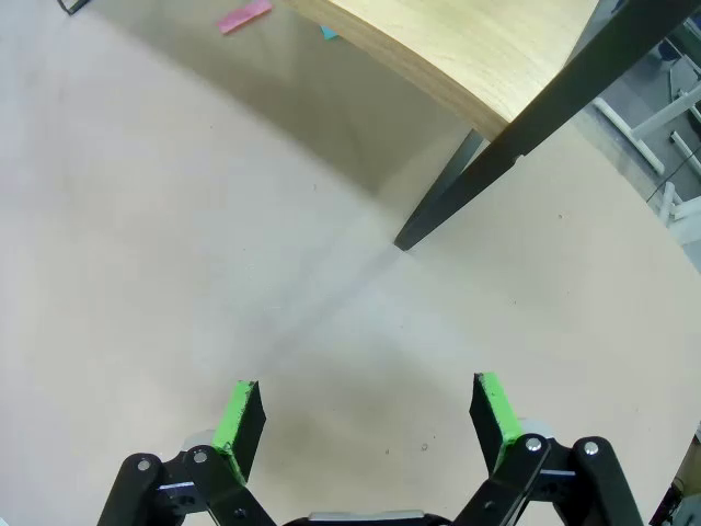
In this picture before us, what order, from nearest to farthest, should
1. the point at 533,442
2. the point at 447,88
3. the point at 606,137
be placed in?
the point at 533,442, the point at 447,88, the point at 606,137

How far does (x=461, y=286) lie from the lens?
26.9cm

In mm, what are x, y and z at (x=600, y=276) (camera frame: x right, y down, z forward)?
(210, 2, 287)

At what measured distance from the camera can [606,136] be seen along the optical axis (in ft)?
4.467

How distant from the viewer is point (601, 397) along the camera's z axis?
0.891 feet

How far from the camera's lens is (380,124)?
0.917 ft

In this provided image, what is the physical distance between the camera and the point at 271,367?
24.4 cm

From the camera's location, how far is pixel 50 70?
25.0cm

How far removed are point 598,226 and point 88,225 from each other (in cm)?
40.9

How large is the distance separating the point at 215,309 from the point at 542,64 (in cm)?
22.5

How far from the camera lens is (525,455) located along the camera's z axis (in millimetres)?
87

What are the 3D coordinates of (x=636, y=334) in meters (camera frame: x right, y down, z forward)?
(0.255, 0.054, 0.285)

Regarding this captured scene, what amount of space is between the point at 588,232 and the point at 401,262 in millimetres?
171

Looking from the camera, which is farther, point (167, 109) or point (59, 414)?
point (167, 109)

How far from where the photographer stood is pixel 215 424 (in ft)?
0.767

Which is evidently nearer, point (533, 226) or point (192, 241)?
point (192, 241)

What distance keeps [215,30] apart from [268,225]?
0.186 meters

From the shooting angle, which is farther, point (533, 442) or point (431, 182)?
point (431, 182)

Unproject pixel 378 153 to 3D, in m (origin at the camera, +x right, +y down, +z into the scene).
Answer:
(0.019, -0.087, 0.276)

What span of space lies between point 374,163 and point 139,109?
0.188 metres

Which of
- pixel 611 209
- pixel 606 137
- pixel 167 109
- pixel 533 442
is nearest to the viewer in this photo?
pixel 533 442

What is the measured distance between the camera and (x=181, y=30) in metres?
0.272

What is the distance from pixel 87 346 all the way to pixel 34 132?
0.193 meters
